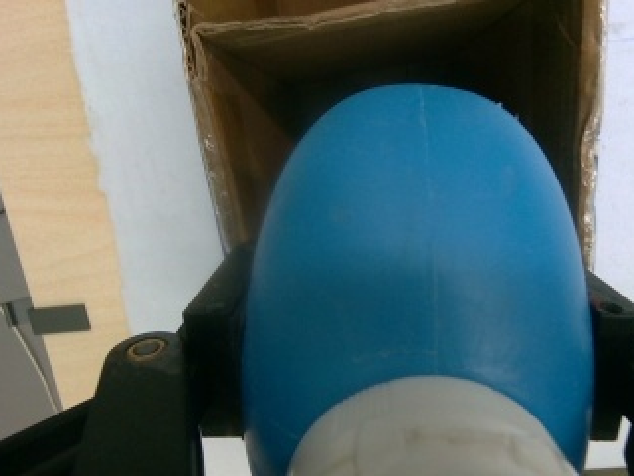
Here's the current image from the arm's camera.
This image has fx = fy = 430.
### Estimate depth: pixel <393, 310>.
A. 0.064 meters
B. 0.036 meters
A

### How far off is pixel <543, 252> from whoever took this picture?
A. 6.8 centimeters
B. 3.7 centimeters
A

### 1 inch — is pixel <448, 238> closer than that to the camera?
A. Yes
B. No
B

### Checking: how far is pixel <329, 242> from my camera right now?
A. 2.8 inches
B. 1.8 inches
A

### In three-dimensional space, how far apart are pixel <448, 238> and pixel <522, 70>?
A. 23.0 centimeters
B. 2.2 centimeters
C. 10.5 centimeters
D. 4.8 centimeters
C

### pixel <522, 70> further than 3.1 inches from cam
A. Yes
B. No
A

